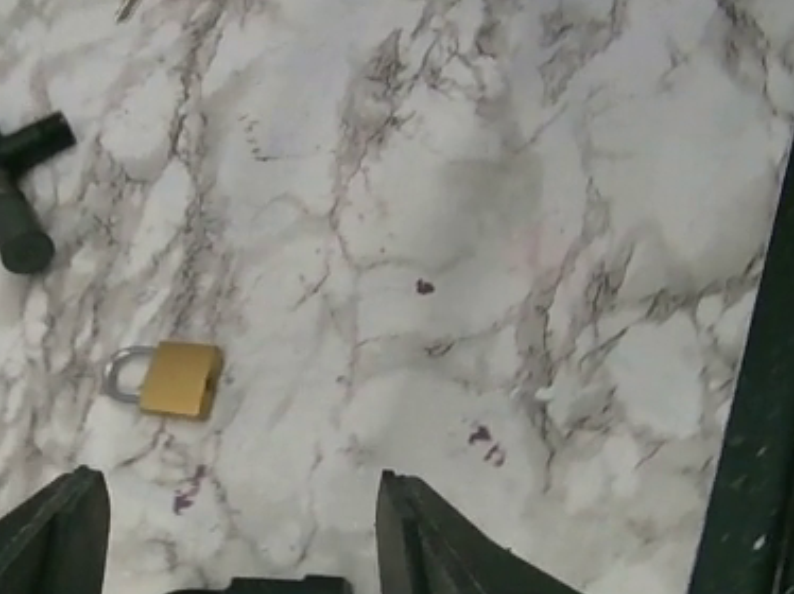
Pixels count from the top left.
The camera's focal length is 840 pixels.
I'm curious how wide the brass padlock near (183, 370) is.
35 mm
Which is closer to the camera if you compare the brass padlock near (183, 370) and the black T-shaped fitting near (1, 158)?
the brass padlock
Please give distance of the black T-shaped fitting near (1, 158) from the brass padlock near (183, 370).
179 mm
